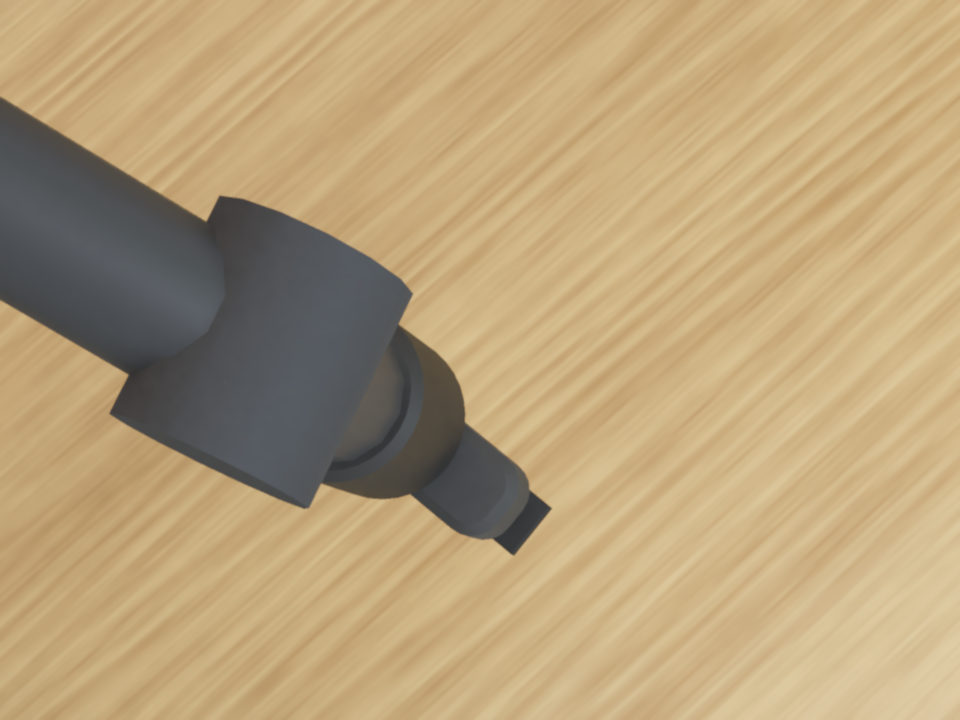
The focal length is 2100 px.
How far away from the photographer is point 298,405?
1.585 ft

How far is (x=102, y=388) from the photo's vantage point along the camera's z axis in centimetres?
88.0

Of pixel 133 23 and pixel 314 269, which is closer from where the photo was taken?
pixel 314 269

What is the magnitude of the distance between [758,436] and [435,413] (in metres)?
0.31

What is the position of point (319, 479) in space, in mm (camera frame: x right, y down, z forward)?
(-38, 28, 499)

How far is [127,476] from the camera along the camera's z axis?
874 mm

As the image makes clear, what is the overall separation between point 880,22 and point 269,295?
1.628 feet

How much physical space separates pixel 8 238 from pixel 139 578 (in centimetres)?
41.3

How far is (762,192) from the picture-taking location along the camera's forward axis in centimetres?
89.4

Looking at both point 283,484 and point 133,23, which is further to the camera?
point 133,23

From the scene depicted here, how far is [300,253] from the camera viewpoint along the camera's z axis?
484 mm

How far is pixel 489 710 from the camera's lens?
85.7cm

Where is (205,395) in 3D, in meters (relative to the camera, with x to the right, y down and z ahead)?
(-0.062, 0.008, 0.478)

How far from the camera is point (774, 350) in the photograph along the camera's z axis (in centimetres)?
88.2

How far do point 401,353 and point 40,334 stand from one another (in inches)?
13.84

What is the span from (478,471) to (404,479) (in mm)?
37

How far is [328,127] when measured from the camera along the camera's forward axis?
899 mm

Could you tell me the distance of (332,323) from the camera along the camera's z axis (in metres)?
0.49

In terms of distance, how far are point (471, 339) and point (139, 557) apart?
0.541ft

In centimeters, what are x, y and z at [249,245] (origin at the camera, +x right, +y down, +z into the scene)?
(-5.3, -2.6, 48.6)

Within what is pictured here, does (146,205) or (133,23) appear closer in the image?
(146,205)
